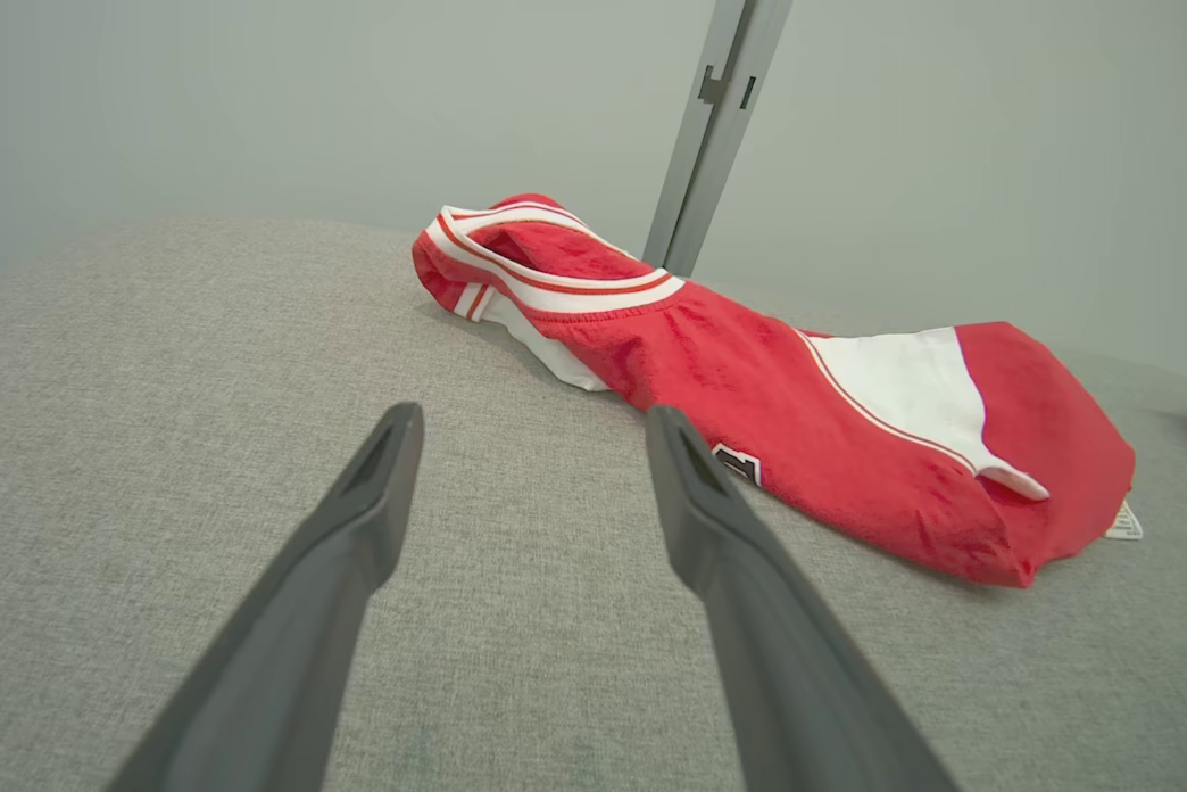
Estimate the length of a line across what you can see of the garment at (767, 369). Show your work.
Physical size ~ 36.8 cm
Edges: (417, 238), (1121, 502)
Size in the image = sqrt((1121 - 417)**2 + (502 - 238)**2) = 752 px
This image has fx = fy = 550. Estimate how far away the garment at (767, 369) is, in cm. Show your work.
Distance = focal length * physical size / size in the image = 550 * 36.8 / 752 = 26.9 cm
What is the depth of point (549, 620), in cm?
18.8
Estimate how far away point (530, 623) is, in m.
0.187
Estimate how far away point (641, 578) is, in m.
0.205
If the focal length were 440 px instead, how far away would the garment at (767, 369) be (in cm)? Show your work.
Distance = focal length * physical size / size in the image = 440 * 36.8 / 752 = 21.5 cm
